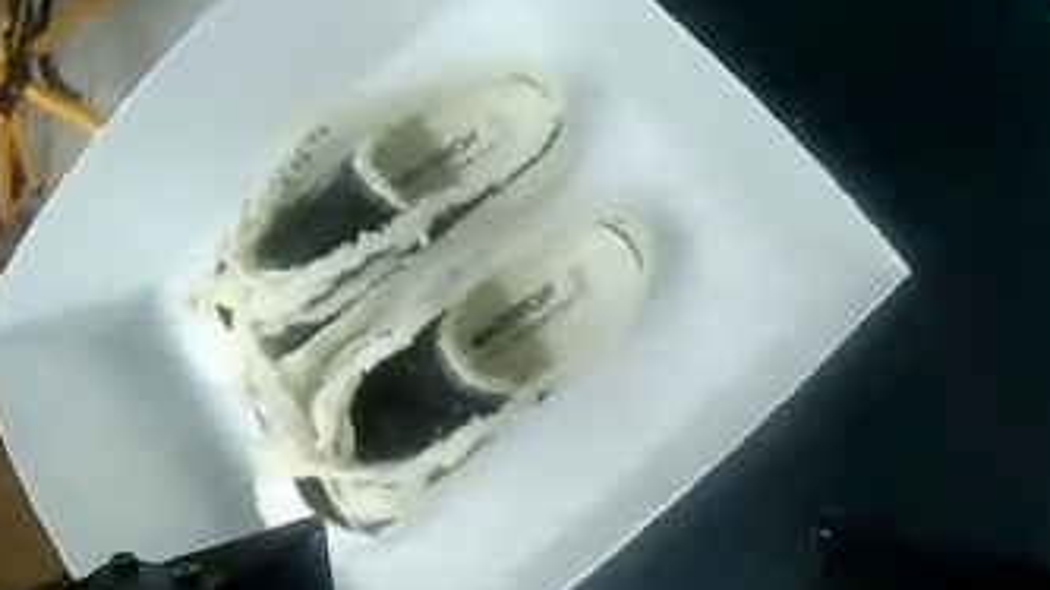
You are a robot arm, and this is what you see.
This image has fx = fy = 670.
Next: overall length of the shoe at (411,399). Measure in mm.
Answer:
220
How far away from the viewer does the black tongue at (335,212) sit? Measure in mm.
Answer:
315
Can you tell how far the shoe at (411,399) is from the camera? Measure in mm.
Answer:
306
